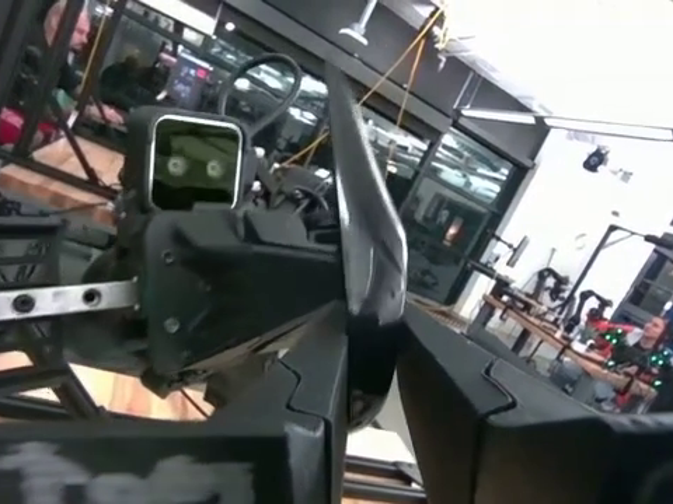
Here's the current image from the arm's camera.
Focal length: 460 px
distance camera the spot at (321,44)
In m, please. Answer: 4.30m
is the spot at (506,125) nearer to camera compared to the spot at (603,230)
True or false? Answer: false
how far the spot at (638,231) from the spot at (518,140)
In m, please. Answer: 1.60m
Guess how far the spot at (518,140) is from the lens. In m, please. Answer: 5.01m
